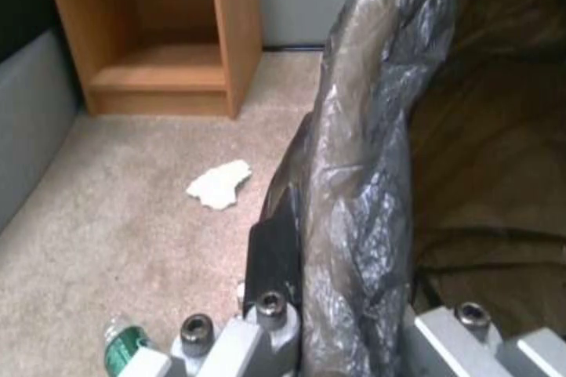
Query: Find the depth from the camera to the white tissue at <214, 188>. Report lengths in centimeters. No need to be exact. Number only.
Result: 75
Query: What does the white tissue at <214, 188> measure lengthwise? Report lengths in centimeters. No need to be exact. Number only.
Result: 11
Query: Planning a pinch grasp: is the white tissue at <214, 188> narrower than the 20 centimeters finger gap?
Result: yes
